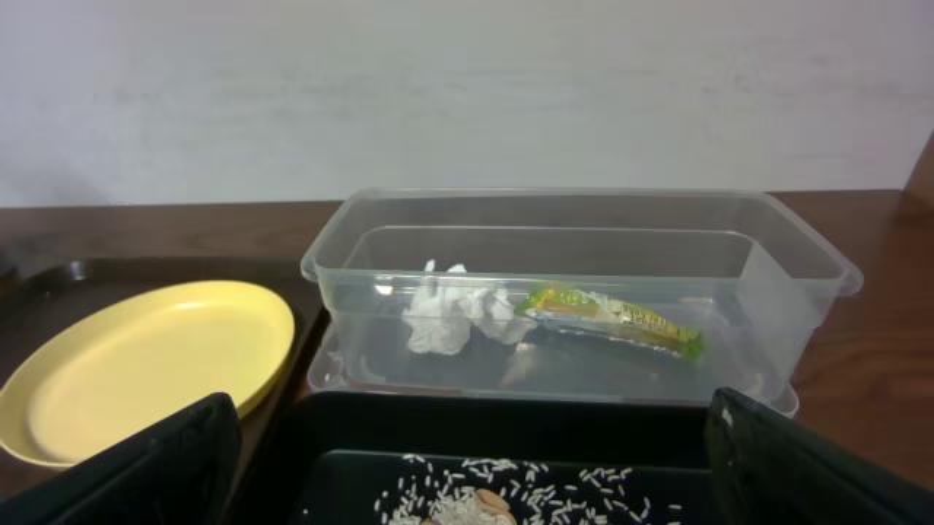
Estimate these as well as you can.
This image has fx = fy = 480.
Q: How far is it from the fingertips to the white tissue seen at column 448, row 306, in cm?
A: 19 centimeters
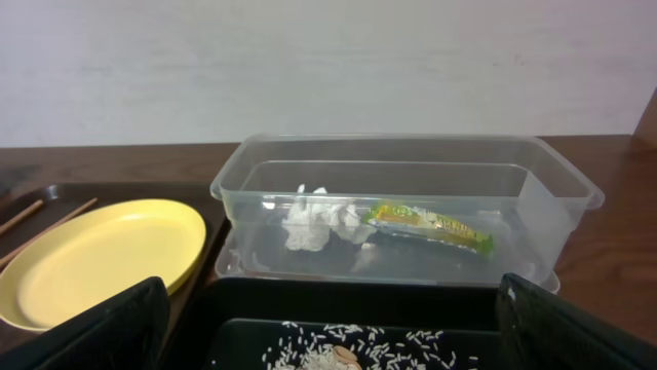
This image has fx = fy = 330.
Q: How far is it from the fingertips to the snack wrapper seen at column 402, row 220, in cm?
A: 20 centimeters
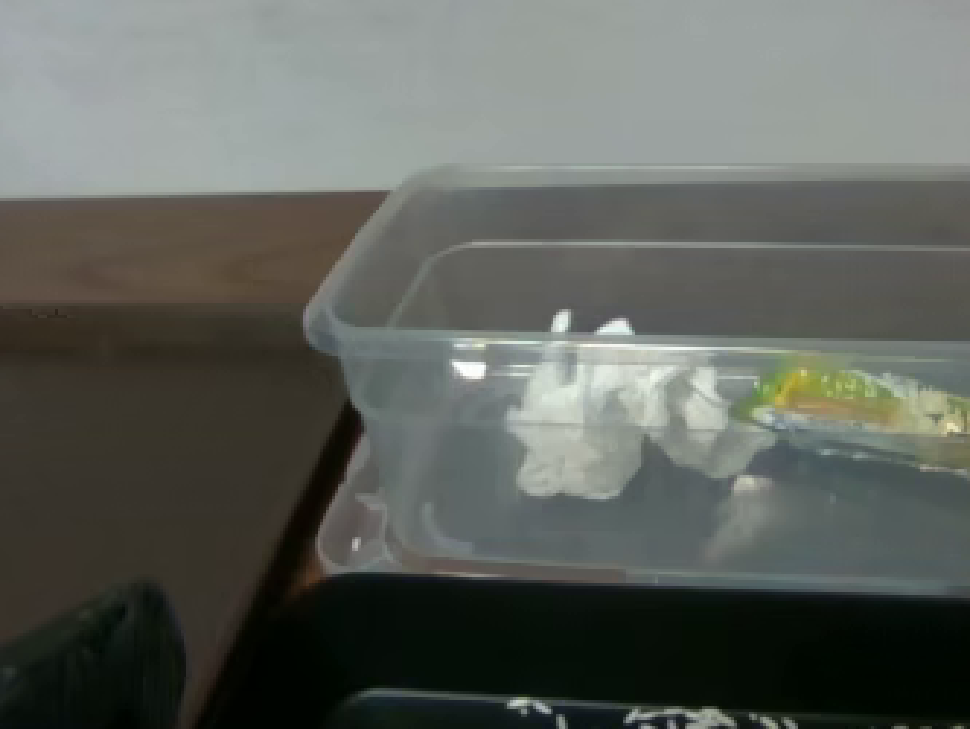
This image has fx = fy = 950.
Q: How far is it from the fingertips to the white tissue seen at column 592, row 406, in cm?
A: 19 centimeters
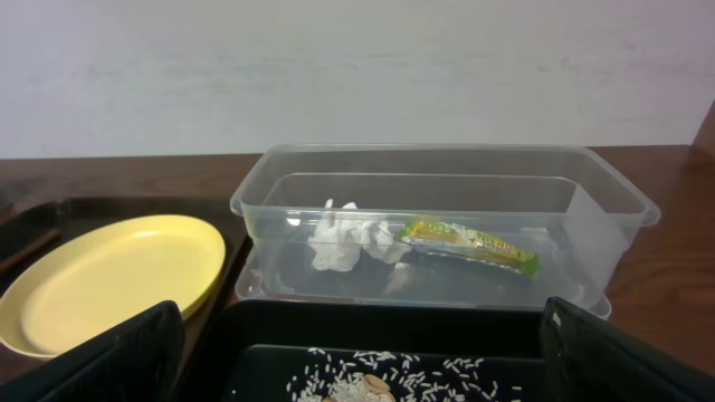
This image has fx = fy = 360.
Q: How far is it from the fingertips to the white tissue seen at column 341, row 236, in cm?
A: 19 centimeters
